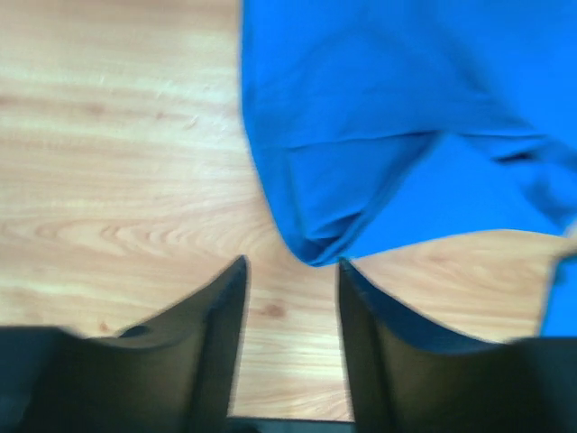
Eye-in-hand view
Distance from the end of the fingers to the blue cloth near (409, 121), please.
a) 246 mm b) 123 mm
b
